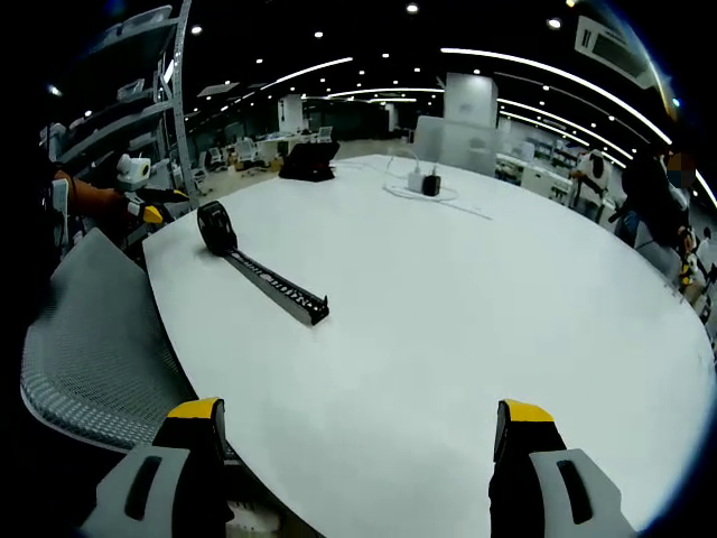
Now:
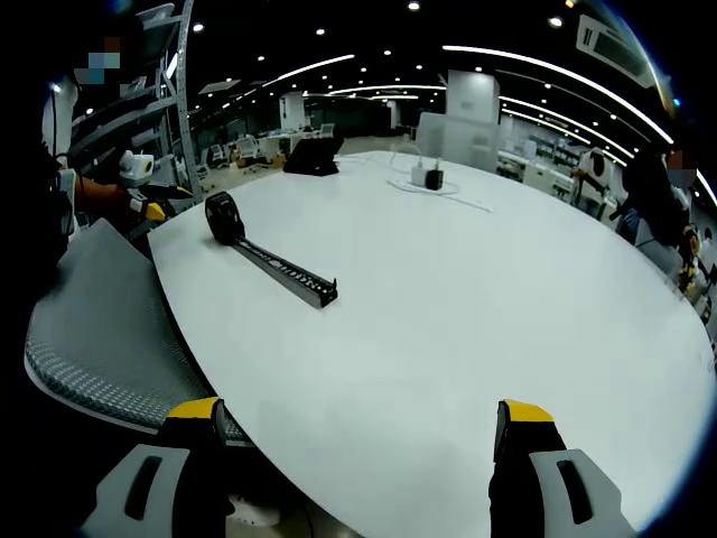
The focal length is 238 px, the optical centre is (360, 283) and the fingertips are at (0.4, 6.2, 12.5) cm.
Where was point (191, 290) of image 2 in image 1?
[183, 304]
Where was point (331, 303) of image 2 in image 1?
[322, 320]
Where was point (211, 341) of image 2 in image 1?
[202, 358]
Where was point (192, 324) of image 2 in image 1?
[183, 341]
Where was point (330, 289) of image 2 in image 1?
[321, 307]
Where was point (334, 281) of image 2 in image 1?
[325, 298]
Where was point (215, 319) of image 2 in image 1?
[206, 336]
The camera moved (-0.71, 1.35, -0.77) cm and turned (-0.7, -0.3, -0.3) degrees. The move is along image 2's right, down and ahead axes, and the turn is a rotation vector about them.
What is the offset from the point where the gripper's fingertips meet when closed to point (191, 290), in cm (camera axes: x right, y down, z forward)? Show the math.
Match in image 1: (183, 304)
Lens distortion: too large to triangulate
Depth by eye ≈ 25.0 cm
Right of the camera ≈ -21.9 cm
Down from the camera ≈ 0.9 cm
From the fingertips = (right, down, depth) - fingertips = (-21.9, 0.9, 25.0) - (0.4, 6.2, 12.5) = (-22.3, -5.3, 12.5) cm
Between the fingers? no
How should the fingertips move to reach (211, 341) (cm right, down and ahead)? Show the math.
Match in image 1: (202, 358)
Lens distortion: too large to triangulate
Depth by eye ≈ 19.5 cm
Right of the camera ≈ -14.6 cm
Down from the camera ≈ 5.6 cm
From the fingertips = (right, down, depth) - fingertips = (-14.6, 5.6, 19.5) - (0.4, 6.2, 12.5) = (-15.0, -0.6, 7.0) cm
Between the fingers? no
